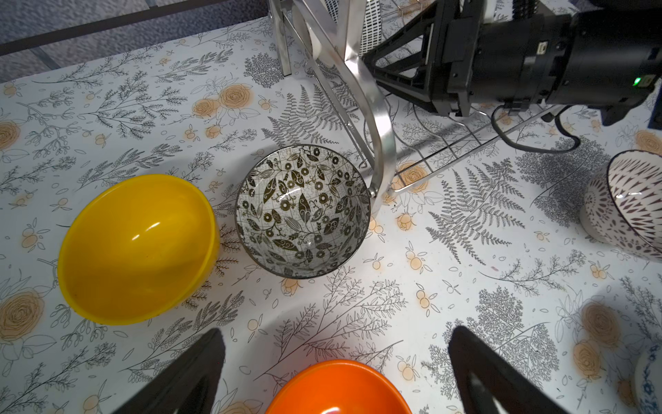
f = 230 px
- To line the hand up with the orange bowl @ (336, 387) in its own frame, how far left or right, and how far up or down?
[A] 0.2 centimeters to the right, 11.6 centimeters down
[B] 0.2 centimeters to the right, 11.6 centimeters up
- A
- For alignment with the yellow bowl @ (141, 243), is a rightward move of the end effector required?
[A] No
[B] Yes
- A
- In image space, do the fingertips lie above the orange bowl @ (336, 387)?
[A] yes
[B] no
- A
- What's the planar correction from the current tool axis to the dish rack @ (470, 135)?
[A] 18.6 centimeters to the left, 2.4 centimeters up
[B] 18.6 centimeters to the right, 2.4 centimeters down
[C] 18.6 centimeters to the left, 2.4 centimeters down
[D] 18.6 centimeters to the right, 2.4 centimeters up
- D
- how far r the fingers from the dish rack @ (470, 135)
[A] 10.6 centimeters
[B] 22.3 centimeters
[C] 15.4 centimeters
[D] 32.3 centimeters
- D
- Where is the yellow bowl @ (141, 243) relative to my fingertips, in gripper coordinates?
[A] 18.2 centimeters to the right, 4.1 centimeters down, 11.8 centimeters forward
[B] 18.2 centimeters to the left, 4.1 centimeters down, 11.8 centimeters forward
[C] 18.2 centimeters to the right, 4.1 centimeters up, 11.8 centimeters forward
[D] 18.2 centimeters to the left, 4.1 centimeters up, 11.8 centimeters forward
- B
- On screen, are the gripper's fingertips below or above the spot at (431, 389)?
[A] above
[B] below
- A
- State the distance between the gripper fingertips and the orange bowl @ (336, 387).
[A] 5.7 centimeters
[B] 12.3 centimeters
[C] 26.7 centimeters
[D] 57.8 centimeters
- B
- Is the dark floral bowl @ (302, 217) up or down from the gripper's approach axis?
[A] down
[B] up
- A
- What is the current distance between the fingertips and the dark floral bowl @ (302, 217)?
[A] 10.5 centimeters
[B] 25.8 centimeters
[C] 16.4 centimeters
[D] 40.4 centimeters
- C
